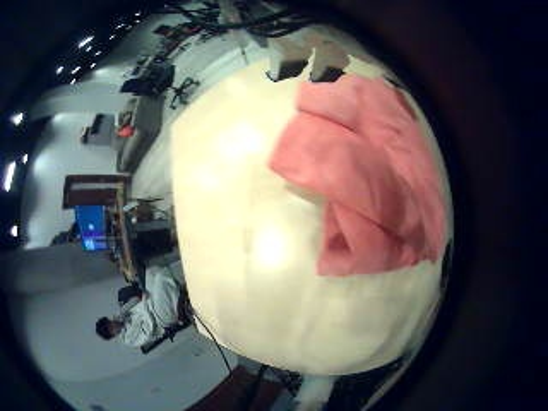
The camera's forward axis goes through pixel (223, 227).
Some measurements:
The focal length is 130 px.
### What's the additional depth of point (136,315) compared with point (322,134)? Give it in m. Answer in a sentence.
My estimate is 0.830 m.

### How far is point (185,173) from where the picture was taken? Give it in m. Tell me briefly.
About 0.329 m.

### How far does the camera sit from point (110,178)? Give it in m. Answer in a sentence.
I'd say 2.876 m.

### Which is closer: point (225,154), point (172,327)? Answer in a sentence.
Point (225,154) is closest.

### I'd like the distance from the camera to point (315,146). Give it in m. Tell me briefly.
Around 0.089 m.

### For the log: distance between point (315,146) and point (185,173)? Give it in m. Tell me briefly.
~0.315 m

